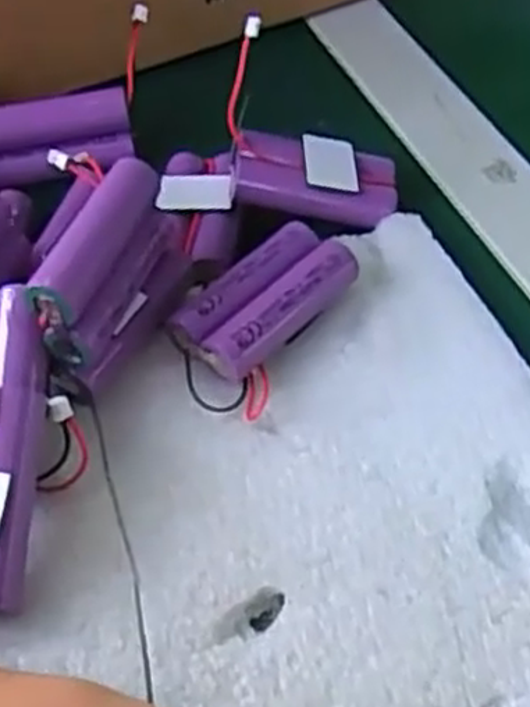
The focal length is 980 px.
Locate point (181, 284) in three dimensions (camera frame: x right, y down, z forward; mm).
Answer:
(-31, -25, 368)

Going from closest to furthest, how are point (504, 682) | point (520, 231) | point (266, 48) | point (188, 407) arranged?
point (504, 682) < point (188, 407) < point (520, 231) < point (266, 48)

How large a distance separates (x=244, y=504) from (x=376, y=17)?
1.040 ft

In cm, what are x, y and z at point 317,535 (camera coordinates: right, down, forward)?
(1.6, 5.6, 30.0)

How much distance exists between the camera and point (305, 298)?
1.126ft

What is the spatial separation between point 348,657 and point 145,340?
0.138 m

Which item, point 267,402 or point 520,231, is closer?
point 267,402

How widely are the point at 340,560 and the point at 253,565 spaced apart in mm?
26

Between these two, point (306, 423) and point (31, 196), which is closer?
point (306, 423)

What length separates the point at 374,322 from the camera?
1.160ft

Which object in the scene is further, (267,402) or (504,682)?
(267,402)

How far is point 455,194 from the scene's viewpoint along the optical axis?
1.349 feet

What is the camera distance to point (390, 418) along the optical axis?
1.070 ft

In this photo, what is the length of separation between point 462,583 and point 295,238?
0.142 metres

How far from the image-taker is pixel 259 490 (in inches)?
12.34

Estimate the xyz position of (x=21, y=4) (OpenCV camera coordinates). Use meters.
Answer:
(-0.137, -0.197, 0.565)

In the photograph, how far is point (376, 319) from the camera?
0.354 m

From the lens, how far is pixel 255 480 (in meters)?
0.317

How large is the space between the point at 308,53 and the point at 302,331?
0.195 metres

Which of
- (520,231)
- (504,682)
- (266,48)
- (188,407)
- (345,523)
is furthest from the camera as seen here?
(266,48)

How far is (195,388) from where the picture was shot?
337 millimetres

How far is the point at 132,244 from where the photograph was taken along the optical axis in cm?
32.7

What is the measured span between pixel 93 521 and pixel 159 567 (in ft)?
0.088
